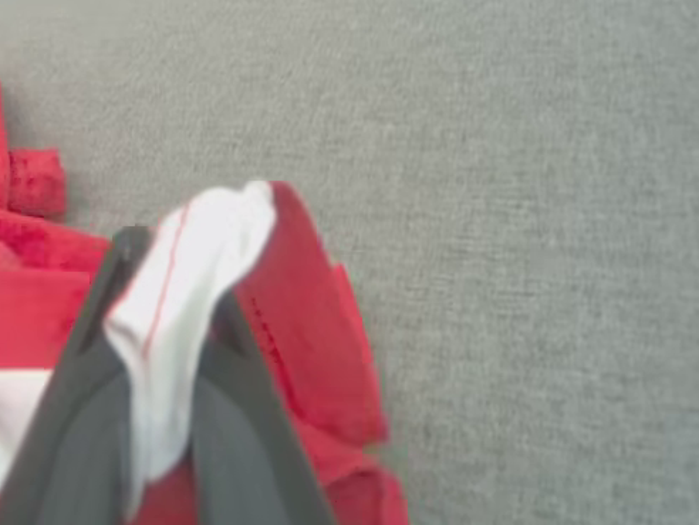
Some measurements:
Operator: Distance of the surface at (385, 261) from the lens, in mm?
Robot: 198mm.
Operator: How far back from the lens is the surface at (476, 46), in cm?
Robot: 25.7cm.
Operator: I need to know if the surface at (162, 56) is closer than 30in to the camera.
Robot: Yes.
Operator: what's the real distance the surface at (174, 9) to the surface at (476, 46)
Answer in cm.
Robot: 14.8cm.
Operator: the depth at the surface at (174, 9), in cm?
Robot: 32.4cm.
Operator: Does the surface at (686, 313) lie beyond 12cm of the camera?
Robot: Yes.
